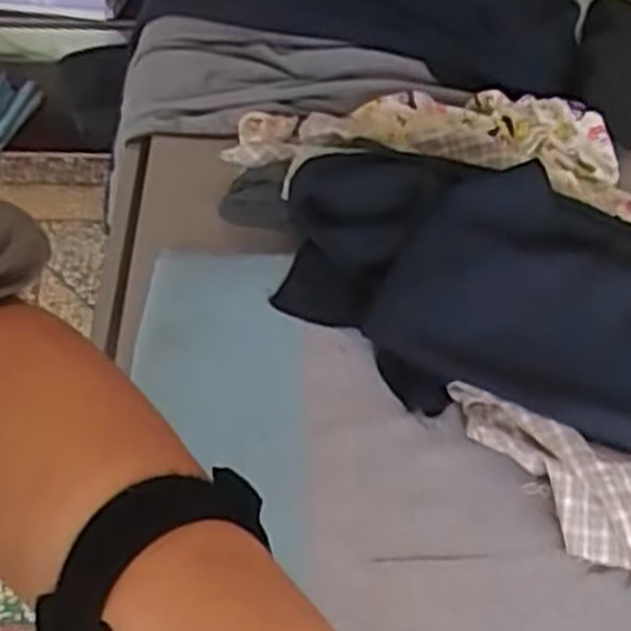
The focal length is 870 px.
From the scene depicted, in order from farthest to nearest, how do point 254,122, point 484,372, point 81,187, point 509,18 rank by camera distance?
point 81,187 → point 509,18 → point 254,122 → point 484,372

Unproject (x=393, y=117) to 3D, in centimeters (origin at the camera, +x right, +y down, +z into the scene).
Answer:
(8.5, -20.9, 94.0)

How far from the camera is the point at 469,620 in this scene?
21.82 inches

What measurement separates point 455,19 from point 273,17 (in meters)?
0.225

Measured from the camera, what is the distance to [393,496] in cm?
62.3

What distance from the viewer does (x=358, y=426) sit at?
0.666 m

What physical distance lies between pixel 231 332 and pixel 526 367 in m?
0.254

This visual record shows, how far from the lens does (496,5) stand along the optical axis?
1.079 m

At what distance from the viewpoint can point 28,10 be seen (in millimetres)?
1842

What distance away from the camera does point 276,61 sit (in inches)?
40.90

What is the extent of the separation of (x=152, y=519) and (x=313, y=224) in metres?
0.570

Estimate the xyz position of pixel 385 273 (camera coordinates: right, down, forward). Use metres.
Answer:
(0.061, -0.035, 0.743)

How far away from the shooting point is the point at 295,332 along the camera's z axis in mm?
744

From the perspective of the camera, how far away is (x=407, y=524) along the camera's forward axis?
605 mm

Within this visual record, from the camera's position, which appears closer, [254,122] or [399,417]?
[399,417]

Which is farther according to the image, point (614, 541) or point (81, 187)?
point (81, 187)

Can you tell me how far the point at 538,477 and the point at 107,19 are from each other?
1.542 metres

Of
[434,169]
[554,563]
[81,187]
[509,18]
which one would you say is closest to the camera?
[554,563]

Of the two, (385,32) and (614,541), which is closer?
(614,541)

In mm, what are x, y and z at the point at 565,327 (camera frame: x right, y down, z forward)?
(189, 9, 637)

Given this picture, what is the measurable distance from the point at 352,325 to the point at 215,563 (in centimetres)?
49.6

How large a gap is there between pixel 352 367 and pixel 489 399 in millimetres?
119

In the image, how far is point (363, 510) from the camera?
618 millimetres
